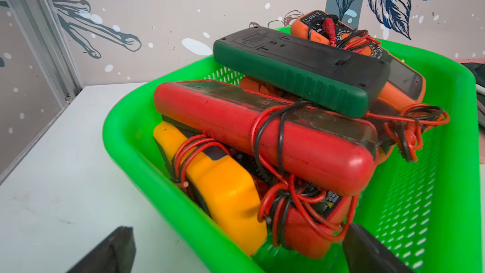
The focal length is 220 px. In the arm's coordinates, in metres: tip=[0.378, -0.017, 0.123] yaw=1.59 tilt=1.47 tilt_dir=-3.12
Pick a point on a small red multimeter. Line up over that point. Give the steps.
Small red multimeter: at (405, 87)
Where the gripper would land: (240, 257)
Error right in the picture ≈ 0.187 m
Error up in the picture ≈ 0.171 m
Picture right, in the arm's axes = (cos(yaw), sin(yaw)) = (cos(1.59), sin(1.59)) = (-0.019, 1.000)
Picture up, in the arm's axes = (-sin(yaw), cos(yaw)) = (-1.000, -0.019)
Move = error right × picture right + error up × picture up = 0.187 × (-0.019, 1.000) + 0.171 × (-1.000, -0.019) = (-0.175, 0.184) m
New position = tip + move = (0.378, -0.017) + (-0.175, 0.184) = (0.203, 0.167) m
Distance to move = √((-0.175)² + 0.184²) = 0.254 m
Lined up already (within 0.02 m)? 0.254 ≥ 0.02, so no
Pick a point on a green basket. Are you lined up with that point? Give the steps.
Green basket: at (420, 200)
Where the gripper would land: (240, 257)
Error right in the picture ≈ 0.127 m
Error up in the picture ≈ 0.046 m
Picture right, in the arm's axes = (cos(yaw), sin(yaw)) = (cos(1.59), sin(1.59)) = (-0.019, 1.000)
Picture up, in the arm's axes = (-sin(yaw), cos(yaw)) = (-1.000, -0.019)
Move = error right × picture right + error up × picture up = 0.127 × (-0.019, 1.000) + 0.046 × (-1.000, -0.019) = (-0.048, 0.126) m
New position = tip + move = (0.378, -0.017) + (-0.048, 0.126) = (0.330, 0.109) m
Distance to move = √((-0.048)² + 0.126²) = 0.135 m
Lined up (within 0.02 m)? 0.135 ≥ 0.02, so no
